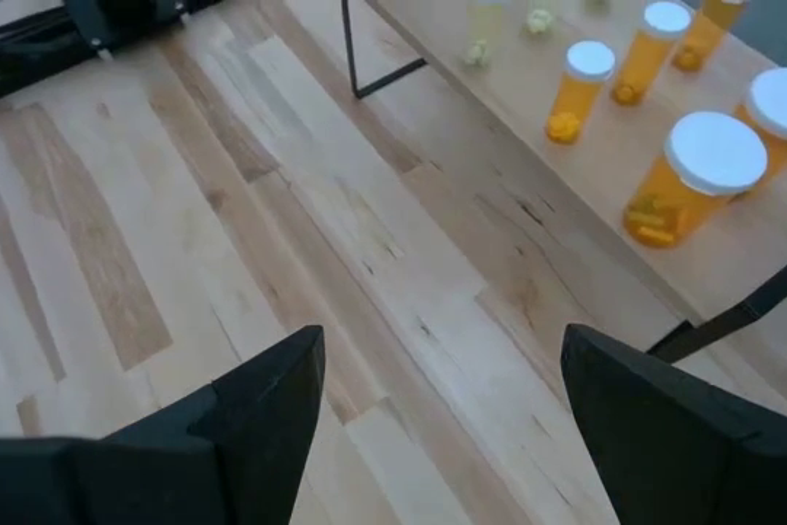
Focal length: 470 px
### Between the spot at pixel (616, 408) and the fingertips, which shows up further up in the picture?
The fingertips.

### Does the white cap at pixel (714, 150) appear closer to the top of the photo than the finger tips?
Yes.

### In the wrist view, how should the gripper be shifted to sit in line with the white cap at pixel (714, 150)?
13.9 centimeters to the right, 2.8 centimeters up.

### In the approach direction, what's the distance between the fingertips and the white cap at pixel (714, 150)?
About 13.3 centimeters.

